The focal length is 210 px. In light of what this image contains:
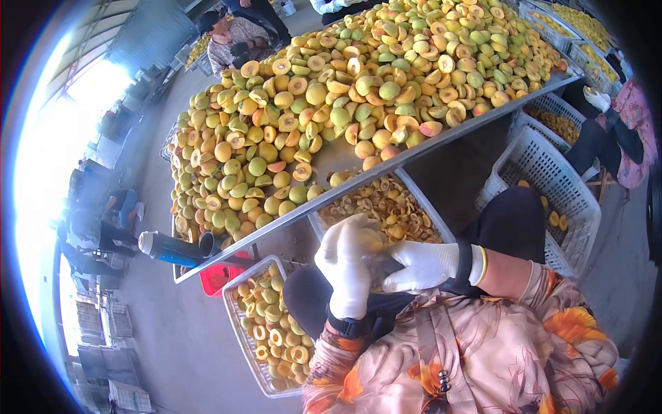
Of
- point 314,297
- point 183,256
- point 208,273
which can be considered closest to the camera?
point 314,297

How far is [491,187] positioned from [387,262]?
56.9cm

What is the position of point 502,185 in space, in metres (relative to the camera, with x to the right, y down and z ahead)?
(0.519, -0.090, 0.534)

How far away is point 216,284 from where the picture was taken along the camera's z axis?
3.021ft

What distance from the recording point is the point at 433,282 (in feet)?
0.856

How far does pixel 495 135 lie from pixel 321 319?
105.5 cm

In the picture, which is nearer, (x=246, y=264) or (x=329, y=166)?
(x=329, y=166)

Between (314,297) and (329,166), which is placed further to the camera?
(329,166)

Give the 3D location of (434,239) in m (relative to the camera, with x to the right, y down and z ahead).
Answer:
(0.304, 0.085, 0.640)

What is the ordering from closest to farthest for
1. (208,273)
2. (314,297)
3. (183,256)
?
1. (314,297)
2. (183,256)
3. (208,273)

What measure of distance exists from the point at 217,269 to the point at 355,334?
3.204ft

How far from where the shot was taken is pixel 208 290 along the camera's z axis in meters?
0.867

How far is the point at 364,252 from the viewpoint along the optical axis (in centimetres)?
28.5

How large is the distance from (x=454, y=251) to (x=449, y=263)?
20 mm

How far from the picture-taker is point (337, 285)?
11.60 inches

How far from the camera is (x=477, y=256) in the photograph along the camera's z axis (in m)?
0.248

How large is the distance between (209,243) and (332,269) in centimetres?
57.3

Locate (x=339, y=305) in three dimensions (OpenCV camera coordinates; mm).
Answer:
(-2, 139, 302)

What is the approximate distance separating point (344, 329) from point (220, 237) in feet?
1.949

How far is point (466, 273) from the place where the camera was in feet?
0.826

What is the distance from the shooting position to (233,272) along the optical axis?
2.746ft

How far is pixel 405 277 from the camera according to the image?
27.0cm

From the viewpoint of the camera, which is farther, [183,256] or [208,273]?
[208,273]
